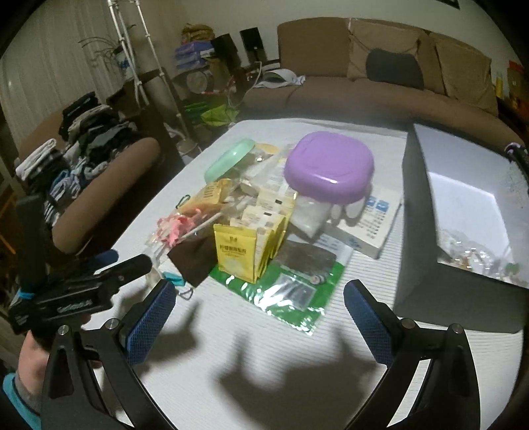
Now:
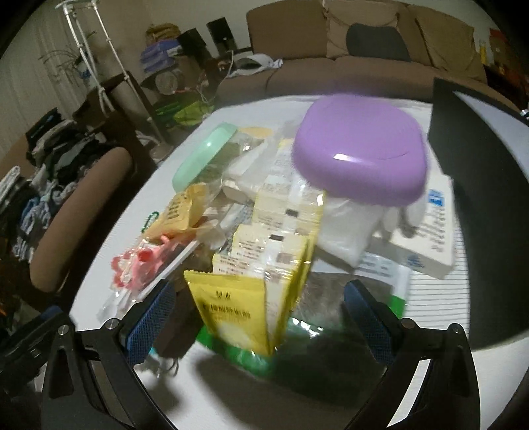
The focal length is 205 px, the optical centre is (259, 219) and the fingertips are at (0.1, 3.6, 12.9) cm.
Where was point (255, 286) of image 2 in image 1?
[251, 234]
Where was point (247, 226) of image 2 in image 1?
[252, 206]
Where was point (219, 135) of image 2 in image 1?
[242, 147]
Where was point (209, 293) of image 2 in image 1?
[225, 238]
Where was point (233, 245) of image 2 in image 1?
[243, 216]
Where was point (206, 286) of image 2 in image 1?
[224, 234]
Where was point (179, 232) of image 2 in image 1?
[210, 206]
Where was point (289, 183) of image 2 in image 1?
[279, 185]
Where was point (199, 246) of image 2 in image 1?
[221, 216]
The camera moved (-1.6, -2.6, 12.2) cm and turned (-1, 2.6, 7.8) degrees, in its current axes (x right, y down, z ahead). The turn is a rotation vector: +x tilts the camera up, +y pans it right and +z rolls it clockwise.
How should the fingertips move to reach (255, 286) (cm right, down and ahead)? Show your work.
Match in image 1: (251, 234)
Lens distortion: small
Without the rotation = (251, 234) rotated by (1, -2.6, -7.8) degrees = (244, 232)
Shift in y = 232 - 286 = -54 px
Pixels from centre = 232 - 219 = 13 px
Depth = (focal length * move down - pixels from centre * move ahead) / shift = (205 * (-2.6) - 13 * 12.2) / (-54) = (-533 - 158.6) / (-54) = -691.6 / (-54) = 12.8 cm
Right of the camera = (x - centre x) * depth / focal length = (255 - 259) * 12.8 / 205 = -0.2 cm
Down from the camera = (y - centre y) * depth / focal length = (286 - 219) * 12.8 / 205 = 4.2 cm
Offset = (right, down, depth) - fingertips = (-0.2, 4.2, 12.8) - (0.1, 3.6, 12.9) = (-0.3, 0.6, -0.1) cm
Is that point where the fingertips would close? yes
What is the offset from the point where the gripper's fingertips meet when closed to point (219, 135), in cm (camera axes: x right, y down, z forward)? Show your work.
Match in image 1: (242, 147)
Lens distortion: too large to triangulate
Estimated depth ≈ 24.7 cm
Right of the camera ≈ -5.2 cm
Down from the camera ≈ -10.9 cm
Offset = (right, down, depth) - fingertips = (-5.2, -10.9, 24.7) - (0.1, 3.6, 12.9) = (-5.3, -14.5, 11.8) cm
Is that point where the fingertips would close? no
